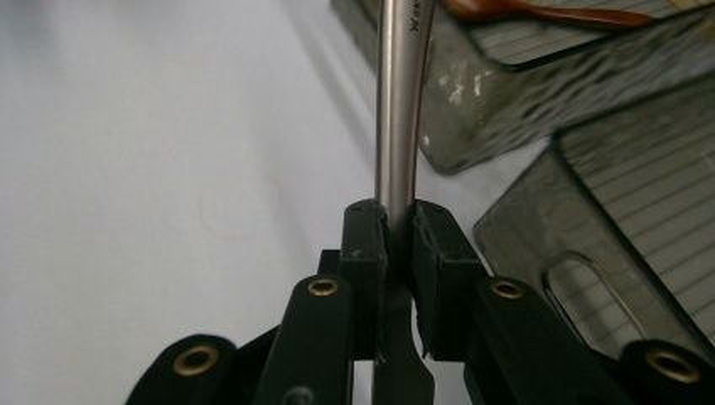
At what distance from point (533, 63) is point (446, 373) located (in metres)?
0.123

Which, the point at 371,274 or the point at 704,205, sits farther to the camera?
the point at 704,205

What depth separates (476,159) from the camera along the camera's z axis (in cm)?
18.8

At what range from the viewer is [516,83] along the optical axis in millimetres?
134

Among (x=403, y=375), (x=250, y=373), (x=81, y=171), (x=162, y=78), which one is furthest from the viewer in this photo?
(x=162, y=78)

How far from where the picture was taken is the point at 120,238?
0.167 meters

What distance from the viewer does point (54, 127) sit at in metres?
0.189

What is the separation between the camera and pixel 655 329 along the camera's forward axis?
10.1 cm

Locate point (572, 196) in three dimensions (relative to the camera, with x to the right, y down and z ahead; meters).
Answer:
(0.066, -0.002, 0.112)

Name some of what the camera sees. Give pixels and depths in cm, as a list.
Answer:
- steel table knife (403,102): 8.3 cm

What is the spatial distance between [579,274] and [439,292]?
2.98 inches

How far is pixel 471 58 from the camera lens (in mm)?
134

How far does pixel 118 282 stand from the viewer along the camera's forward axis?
0.158 m

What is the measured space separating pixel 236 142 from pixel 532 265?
5.98 inches

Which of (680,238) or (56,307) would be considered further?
(680,238)

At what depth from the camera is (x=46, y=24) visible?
0.721 feet

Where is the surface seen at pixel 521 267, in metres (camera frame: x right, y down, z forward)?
(0.067, 0.027, 0.149)
